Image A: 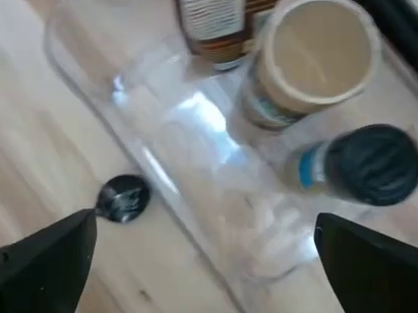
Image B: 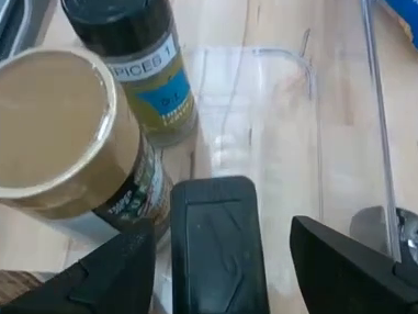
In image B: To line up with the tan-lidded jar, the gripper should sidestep left.
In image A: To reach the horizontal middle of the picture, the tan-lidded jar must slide left.
